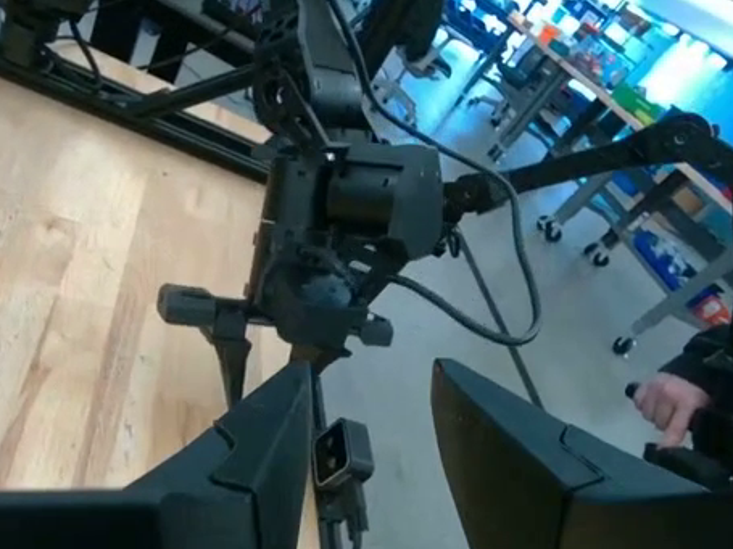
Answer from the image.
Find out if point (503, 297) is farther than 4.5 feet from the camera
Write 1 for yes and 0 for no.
1
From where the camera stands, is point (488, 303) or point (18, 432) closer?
Point (18, 432).
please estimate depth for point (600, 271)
14.4 feet.
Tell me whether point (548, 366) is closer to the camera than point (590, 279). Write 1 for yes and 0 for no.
1
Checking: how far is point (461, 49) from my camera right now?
16.2 feet.
